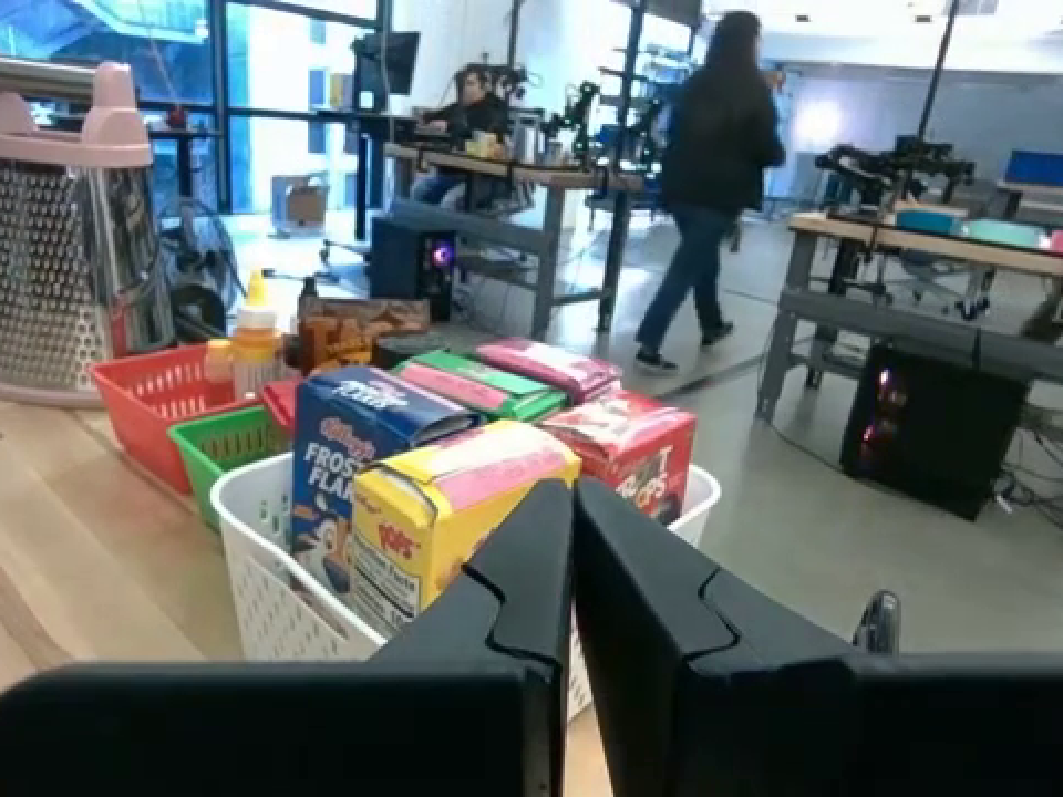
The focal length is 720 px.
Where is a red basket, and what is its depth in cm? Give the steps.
Position in the image: (153, 384)
Opposite edges: (124, 448), (204, 345)
Size in the image = √((204 − 124)² + (448 − 345)²) = 130 px
Actual size ≈ 9.0 cm
Depth = focal length × actual size ÷ size in the image = 720 × 9.0 ÷ 130 = 49.8 cm
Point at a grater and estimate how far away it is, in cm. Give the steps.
Position in the image: (69, 299)
Opposite edges: (62, 65), (68, 406)
Size in the image = √((68 − 62)² + (406 − 65)²) = 341 px
Actual size ≈ 25.2 cm
Depth = focal length × actual size ÷ size in the image = 720 × 25.2 ÷ 341 = 53.2 cm
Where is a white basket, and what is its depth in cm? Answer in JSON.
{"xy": [302, 627], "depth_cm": 25.4}
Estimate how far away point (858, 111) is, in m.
3.597
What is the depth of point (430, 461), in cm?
23.3
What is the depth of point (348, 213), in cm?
379.8
